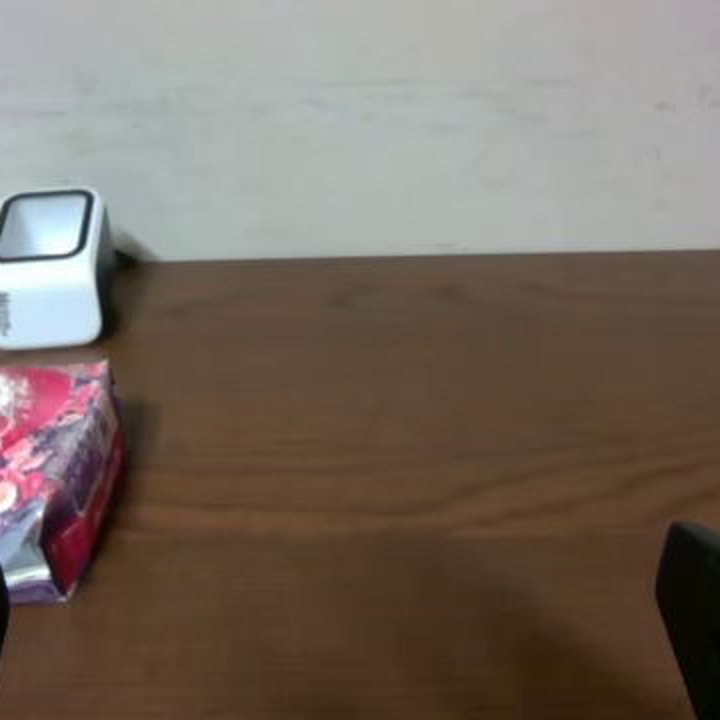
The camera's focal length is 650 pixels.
How far are the gripper fingertips from the white barcode scanner?
A: 42.4 cm
B: 90.5 cm
A
